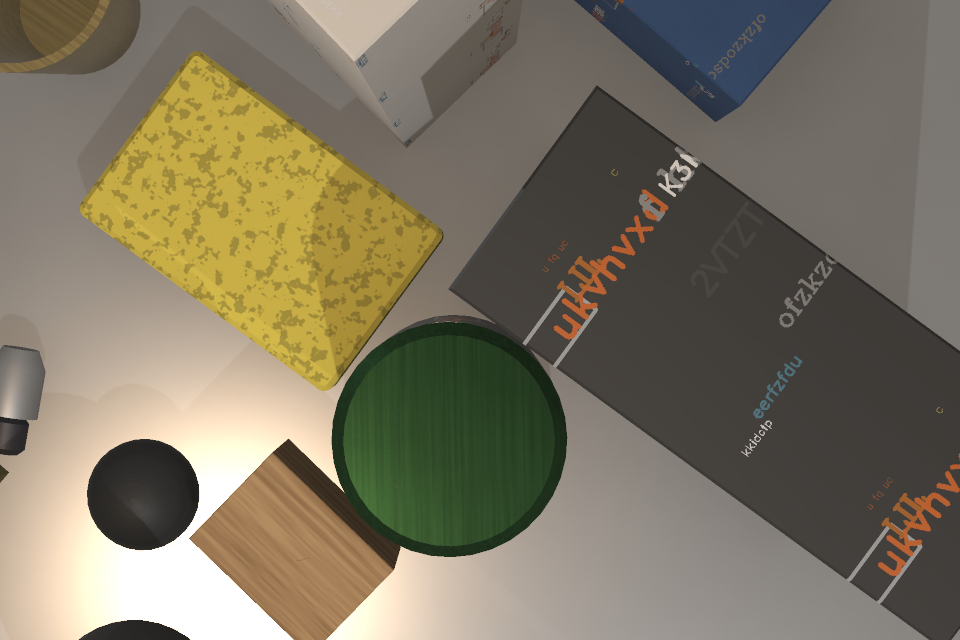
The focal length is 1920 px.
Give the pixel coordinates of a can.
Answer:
(449, 437)

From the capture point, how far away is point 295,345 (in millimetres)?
683

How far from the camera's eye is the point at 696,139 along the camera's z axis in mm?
706

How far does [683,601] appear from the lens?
2.329 ft

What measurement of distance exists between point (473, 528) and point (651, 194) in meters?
0.16

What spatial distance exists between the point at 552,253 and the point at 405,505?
0.469 ft

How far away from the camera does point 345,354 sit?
68.3cm

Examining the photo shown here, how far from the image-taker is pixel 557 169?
484 millimetres

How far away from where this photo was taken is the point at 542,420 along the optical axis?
0.60m

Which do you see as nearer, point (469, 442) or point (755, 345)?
point (755, 345)

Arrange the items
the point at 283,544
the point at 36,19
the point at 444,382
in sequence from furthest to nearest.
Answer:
the point at 36,19, the point at 283,544, the point at 444,382

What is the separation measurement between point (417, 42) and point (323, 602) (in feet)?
0.81

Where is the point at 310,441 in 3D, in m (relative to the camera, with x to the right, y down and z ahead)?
(-0.063, 0.045, 0.709)

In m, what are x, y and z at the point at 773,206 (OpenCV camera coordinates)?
(0.108, -0.042, 0.706)

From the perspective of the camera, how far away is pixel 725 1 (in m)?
0.63

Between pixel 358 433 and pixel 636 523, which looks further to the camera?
pixel 636 523

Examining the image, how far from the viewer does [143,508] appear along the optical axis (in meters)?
0.67

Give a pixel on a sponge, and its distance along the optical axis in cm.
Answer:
(261, 221), 68.2 cm

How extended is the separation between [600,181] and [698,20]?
16.9cm
